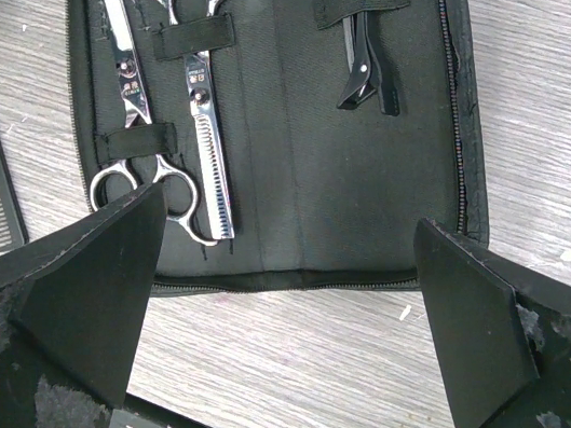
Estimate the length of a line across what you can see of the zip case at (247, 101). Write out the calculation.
True size ≈ 19.3 cm
Endpoints: (71, 105), (476, 97)
Size in pixels = √((476 - 71)² + (105 - 97)²) = 405 px
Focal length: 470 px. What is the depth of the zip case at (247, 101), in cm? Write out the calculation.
Depth = focal length × true size / size in pixels = 470 × 19.3 / 405 = 22.4 cm
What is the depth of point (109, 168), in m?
0.234
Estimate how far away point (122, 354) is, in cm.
11.9
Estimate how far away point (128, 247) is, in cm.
12.3
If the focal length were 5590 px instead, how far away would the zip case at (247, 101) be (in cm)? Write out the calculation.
Depth = focal length × true size / size in pixels = 5590 × 19.3 / 405 = 266.4 cm
